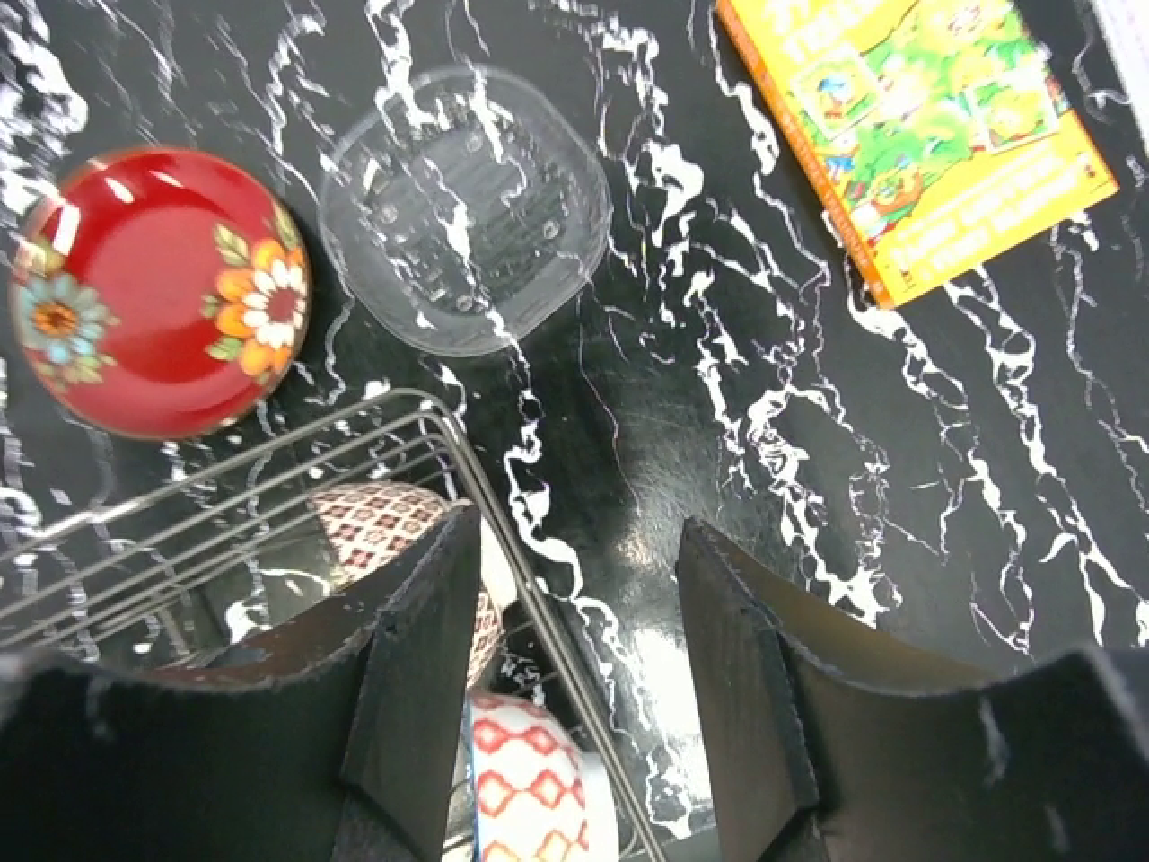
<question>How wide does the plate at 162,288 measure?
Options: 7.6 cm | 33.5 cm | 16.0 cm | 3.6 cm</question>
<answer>16.0 cm</answer>
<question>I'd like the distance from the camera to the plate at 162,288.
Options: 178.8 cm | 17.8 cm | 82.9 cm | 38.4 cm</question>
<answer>38.4 cm</answer>
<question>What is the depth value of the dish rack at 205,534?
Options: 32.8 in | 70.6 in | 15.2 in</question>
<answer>15.2 in</answer>
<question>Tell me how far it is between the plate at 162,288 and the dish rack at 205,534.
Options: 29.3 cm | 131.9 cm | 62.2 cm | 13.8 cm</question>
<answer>13.8 cm</answer>
